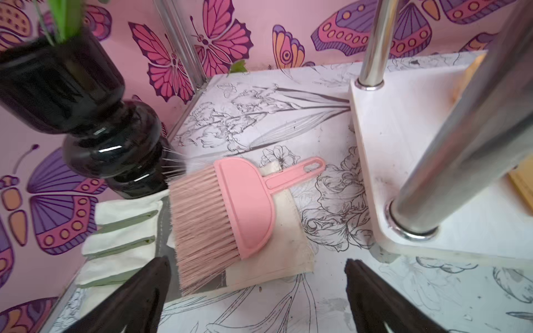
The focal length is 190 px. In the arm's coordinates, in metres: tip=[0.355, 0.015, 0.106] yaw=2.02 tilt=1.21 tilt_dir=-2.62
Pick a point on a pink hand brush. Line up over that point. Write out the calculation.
Pink hand brush: at (223, 209)
Where the gripper would land: (278, 300)
Gap right in the picture ≈ -0.056 m
Gap up in the picture ≈ 0.080 m
Picture right, in the arm's axes = (cos(yaw), sin(yaw)) = (cos(2.02), sin(2.02)) = (-0.434, 0.901)
Picture up, in the arm's axes = (-sin(yaw), cos(yaw)) = (-0.901, -0.434)
Move = gap right × picture right + gap up × picture up = -0.056 × (-0.434, 0.901) + 0.080 × (-0.901, -0.434) = (-0.048, -0.085) m
Target = tip + move = (0.355, 0.015) + (-0.048, -0.085) = (0.307, -0.070) m
Length of the move = √((-0.048)² + (-0.085)²) = 0.098 m
Lined up to begin with (within 0.02 m)? 0.098 ≥ 0.02, so no
